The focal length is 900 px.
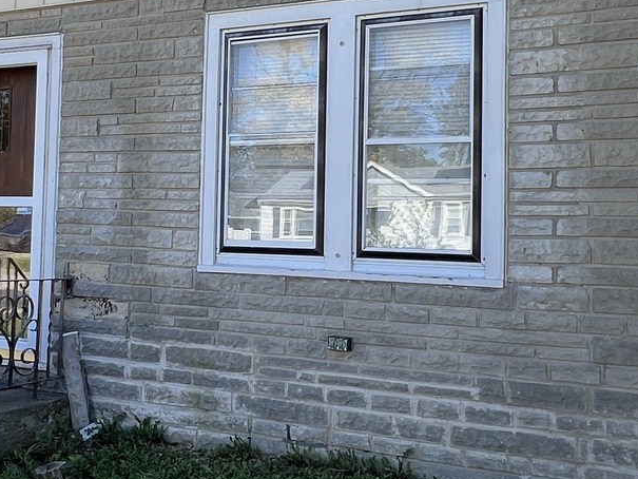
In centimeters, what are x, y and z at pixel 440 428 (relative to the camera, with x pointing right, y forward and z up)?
(63, 489, -100)

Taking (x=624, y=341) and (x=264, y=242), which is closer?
(x=624, y=341)

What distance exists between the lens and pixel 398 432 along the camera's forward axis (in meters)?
5.00

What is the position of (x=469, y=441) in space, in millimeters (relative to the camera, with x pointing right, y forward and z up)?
(775, 4820, -1045)

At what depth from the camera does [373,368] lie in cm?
505

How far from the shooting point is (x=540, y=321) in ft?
15.3

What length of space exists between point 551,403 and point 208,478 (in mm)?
1836

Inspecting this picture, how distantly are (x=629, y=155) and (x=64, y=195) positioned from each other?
3571 millimetres

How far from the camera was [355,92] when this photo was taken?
5.12 m

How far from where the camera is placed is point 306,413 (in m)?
5.22

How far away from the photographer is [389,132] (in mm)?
5083

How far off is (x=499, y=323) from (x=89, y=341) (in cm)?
269

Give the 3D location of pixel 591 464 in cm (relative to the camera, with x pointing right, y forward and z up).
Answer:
(131, 456, -109)

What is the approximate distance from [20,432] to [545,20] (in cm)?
379

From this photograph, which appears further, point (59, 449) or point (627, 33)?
point (59, 449)

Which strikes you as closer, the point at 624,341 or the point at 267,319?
the point at 624,341

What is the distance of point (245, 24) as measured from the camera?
214 inches

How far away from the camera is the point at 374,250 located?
5.11 meters

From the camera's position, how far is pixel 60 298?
594cm

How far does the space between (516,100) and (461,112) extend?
1.05ft

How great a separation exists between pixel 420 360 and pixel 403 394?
0.69 ft
